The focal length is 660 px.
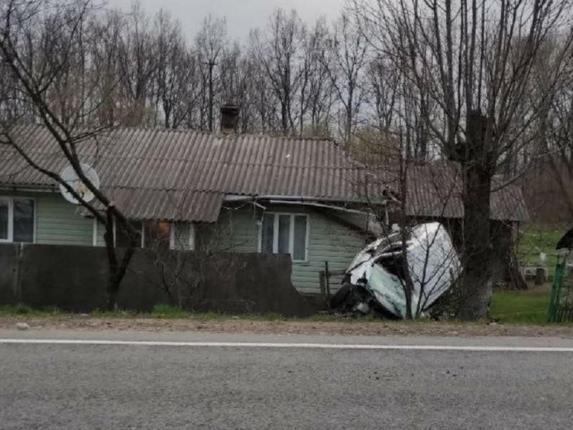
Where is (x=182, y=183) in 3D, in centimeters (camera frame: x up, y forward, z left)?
(82, 1691, 268)

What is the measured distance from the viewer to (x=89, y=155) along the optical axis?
712 inches

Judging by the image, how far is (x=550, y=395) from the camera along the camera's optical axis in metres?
5.10

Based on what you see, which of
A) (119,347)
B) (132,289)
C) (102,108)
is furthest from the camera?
(102,108)

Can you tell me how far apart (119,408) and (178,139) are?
51.4 feet

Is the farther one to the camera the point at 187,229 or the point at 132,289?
the point at 187,229

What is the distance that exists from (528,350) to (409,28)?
21.7 feet

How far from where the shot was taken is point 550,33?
11178 mm

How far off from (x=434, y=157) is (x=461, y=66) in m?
1.69

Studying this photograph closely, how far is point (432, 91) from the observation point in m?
11.5

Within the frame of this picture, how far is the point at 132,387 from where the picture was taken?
504 centimetres

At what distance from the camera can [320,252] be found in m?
17.0

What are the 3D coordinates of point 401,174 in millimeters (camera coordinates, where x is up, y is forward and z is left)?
(681, 11112, -1926)

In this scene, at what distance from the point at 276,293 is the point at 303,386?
23.5 ft

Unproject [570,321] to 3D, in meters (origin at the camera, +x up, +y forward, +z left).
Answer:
(-1.94, 12.10, -5.18)

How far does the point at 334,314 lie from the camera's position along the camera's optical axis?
1276cm

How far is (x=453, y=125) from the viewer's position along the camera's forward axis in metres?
11.5

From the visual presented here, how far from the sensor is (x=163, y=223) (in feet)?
50.7

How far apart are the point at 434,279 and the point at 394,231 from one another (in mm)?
1126

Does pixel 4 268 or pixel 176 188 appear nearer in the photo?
pixel 4 268

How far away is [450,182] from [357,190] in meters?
1.81

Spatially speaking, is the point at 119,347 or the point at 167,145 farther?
the point at 167,145

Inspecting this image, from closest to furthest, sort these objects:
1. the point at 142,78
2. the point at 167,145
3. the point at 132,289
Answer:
the point at 132,289
the point at 167,145
the point at 142,78
